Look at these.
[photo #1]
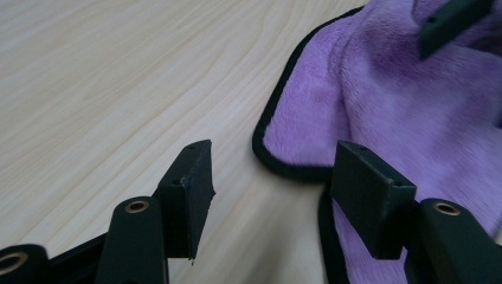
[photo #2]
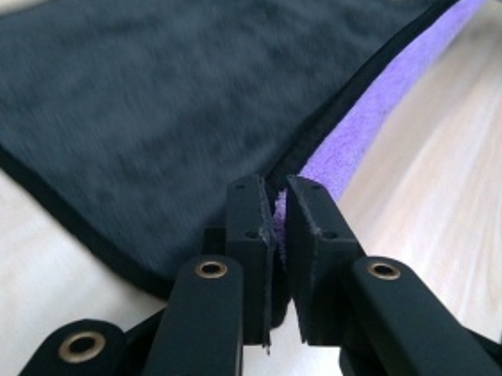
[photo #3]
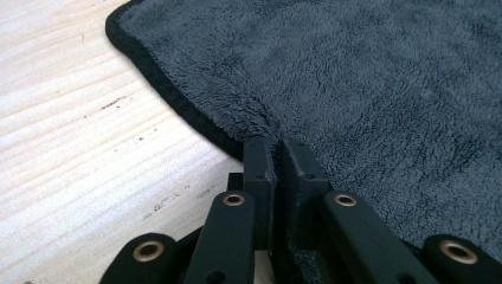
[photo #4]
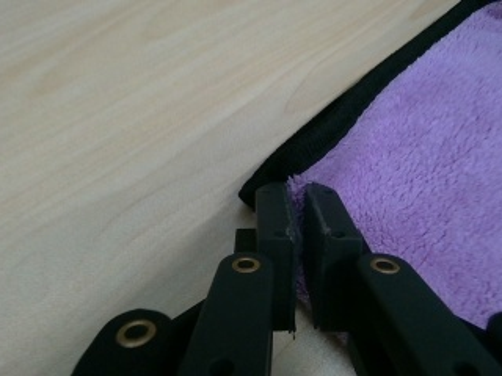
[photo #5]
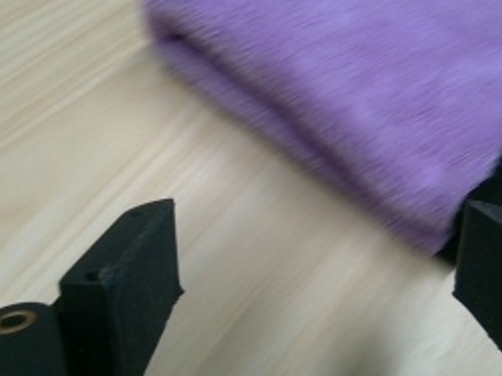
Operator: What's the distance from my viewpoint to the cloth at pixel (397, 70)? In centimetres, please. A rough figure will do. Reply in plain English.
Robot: About 17 cm.
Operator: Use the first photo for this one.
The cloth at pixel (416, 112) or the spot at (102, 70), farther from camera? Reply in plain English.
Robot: My answer is the spot at (102, 70).
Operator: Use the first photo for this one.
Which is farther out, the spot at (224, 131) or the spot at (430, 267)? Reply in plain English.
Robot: The spot at (224, 131) is more distant.
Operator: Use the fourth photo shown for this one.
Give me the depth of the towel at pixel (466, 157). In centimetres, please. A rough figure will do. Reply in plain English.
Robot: I'd estimate 12 cm.
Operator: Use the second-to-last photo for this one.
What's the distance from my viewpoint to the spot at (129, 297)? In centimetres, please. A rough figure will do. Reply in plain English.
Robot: Depth: 11 cm.
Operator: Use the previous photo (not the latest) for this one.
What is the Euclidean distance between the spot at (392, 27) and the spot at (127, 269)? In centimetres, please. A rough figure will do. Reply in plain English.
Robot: Around 17 cm.
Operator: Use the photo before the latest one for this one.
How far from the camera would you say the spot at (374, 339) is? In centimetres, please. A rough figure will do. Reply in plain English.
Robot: 7 cm or so.
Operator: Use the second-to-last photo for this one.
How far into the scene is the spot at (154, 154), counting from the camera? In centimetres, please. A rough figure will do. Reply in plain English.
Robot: Looks like 13 cm.
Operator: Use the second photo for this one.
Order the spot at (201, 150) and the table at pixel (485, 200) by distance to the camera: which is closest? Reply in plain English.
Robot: The spot at (201, 150) is the nearer one.
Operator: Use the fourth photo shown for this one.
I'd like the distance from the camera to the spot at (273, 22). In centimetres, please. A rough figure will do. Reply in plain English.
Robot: About 17 cm.
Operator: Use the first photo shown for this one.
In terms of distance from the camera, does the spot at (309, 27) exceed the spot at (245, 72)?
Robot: yes
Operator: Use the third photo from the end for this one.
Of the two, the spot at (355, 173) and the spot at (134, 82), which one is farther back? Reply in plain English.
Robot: The spot at (134, 82) is farther.
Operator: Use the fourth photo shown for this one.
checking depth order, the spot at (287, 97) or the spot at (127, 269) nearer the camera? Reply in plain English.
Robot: Should be the spot at (127, 269).
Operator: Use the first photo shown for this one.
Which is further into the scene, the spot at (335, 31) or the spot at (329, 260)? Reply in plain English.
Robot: The spot at (335, 31), I'd say.
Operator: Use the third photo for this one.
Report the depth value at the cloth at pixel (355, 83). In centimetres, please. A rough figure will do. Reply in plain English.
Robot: That's 13 cm.
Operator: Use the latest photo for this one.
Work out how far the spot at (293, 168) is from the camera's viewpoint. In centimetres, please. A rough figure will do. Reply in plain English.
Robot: Roughly 16 cm from the viewpoint.
